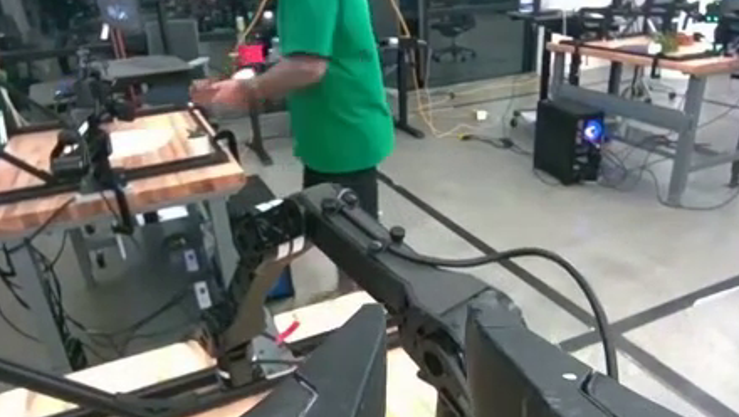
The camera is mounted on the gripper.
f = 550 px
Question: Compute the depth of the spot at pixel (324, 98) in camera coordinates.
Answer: Roughly 155 centimeters from the viewpoint.

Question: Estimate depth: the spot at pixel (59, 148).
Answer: Depth: 166 centimeters.

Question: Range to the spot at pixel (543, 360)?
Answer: It's 8 centimeters away.

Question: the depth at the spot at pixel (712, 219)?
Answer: Roughly 308 centimeters from the viewpoint.

